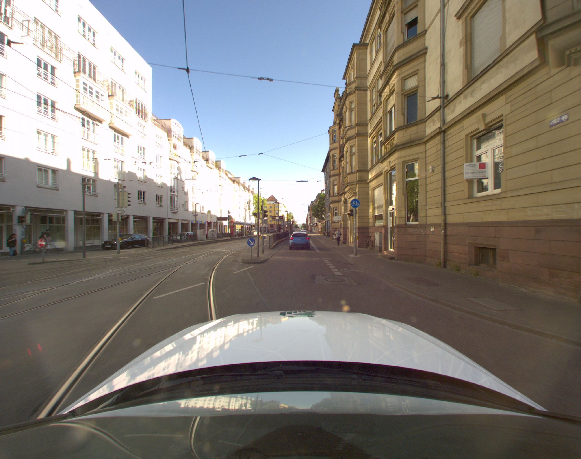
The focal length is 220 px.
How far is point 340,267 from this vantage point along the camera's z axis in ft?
27.1

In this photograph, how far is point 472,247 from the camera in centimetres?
732

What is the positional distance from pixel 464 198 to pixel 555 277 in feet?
11.6

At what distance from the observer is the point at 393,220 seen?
11777mm

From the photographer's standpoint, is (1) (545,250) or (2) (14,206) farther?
(2) (14,206)

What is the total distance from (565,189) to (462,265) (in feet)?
11.8

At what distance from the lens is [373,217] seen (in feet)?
56.9

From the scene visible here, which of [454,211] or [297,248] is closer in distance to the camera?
[454,211]

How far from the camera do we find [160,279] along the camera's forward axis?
234 inches

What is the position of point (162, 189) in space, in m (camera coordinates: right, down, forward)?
(-18.93, -5.49, 31.17)

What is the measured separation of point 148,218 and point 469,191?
32.7 metres

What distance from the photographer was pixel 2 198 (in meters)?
14.5

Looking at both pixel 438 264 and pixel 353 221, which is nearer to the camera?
pixel 438 264

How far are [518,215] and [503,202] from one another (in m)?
0.64

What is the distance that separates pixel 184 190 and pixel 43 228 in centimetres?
1956

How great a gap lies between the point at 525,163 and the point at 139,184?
33.0 meters

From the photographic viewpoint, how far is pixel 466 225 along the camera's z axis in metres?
7.49

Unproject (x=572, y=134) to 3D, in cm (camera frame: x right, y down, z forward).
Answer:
(589, -196, 460)

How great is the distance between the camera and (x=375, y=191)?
17.2m

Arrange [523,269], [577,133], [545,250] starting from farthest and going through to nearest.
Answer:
[523,269]
[545,250]
[577,133]

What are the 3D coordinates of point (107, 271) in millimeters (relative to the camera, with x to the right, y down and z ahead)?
(-6303, 1459, 7339)

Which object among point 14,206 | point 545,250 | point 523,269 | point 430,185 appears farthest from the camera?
point 14,206

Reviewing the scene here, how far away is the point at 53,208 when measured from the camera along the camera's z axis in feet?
57.0
